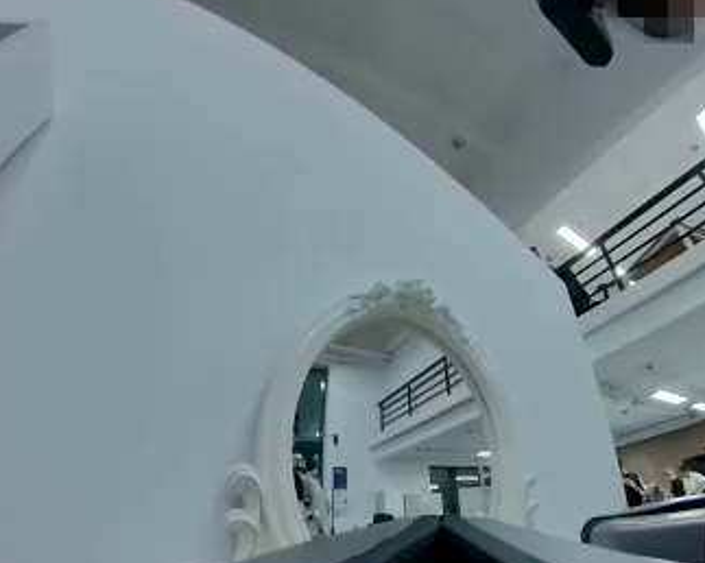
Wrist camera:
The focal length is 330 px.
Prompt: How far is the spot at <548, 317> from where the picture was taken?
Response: ~106 cm

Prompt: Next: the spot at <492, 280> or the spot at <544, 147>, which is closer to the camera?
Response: the spot at <492, 280>

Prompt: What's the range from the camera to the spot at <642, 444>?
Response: ~459 cm

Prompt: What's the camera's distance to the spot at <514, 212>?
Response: ~481 cm

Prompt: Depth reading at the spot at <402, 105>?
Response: ~425 cm

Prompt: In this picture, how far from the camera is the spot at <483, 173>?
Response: ~460 cm

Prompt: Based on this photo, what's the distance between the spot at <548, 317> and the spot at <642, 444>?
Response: ~708 cm

